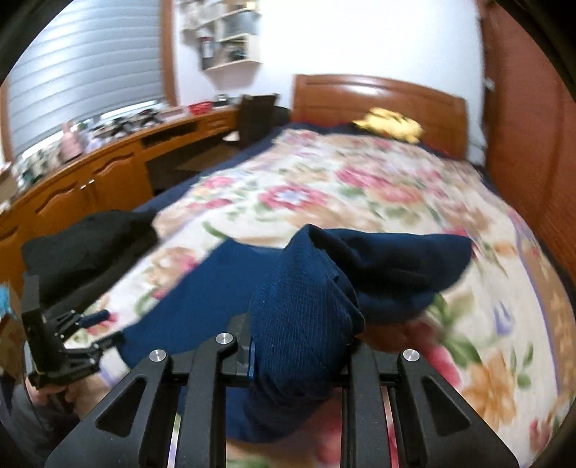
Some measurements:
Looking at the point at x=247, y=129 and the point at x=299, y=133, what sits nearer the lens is the point at x=247, y=129.
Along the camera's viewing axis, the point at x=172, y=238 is fifty-three centimetres out.
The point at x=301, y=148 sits one hundred twenty centimetres from the camera.
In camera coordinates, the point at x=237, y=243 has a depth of forty-eight centimetres.
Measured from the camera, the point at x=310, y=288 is eight centimetres away.
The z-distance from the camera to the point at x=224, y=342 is eight centimetres.
